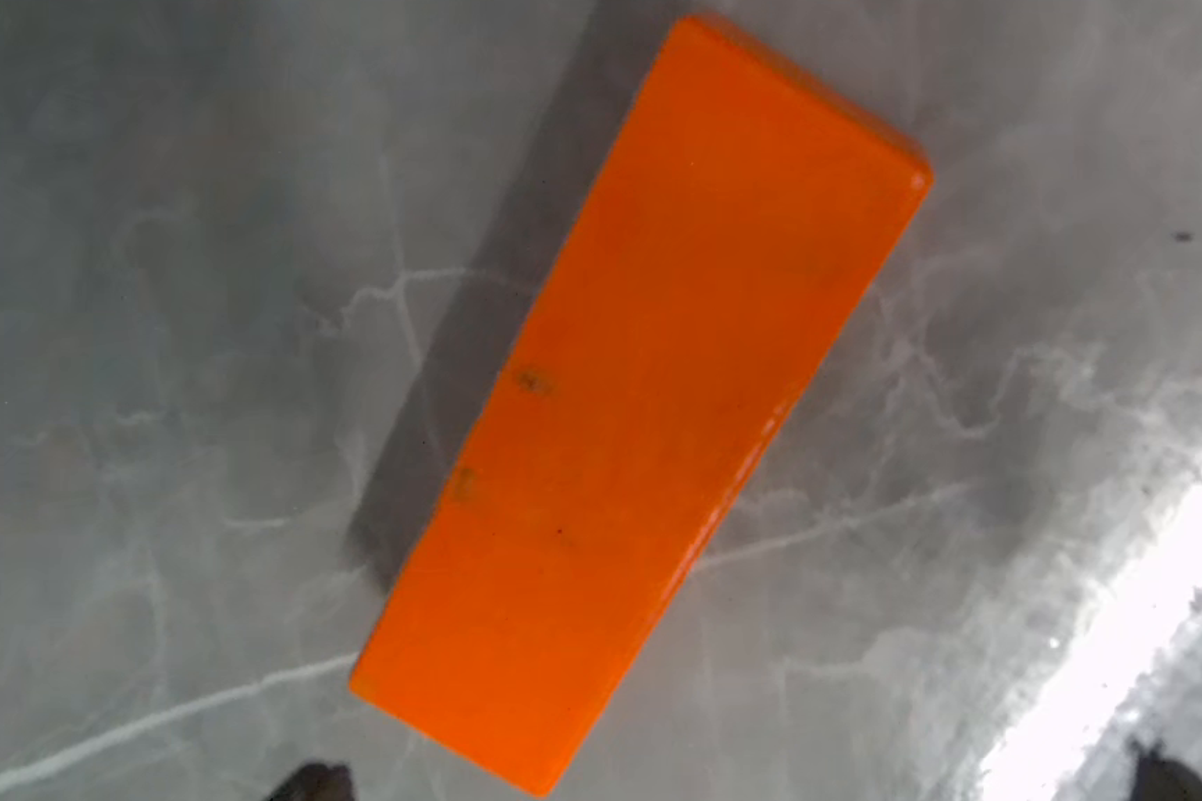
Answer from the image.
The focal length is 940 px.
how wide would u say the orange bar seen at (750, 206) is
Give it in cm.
Just about 2.9 cm.
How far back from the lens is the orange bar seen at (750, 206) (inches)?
3.8 in from the camera.
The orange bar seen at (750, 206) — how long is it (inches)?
around 3.5 in
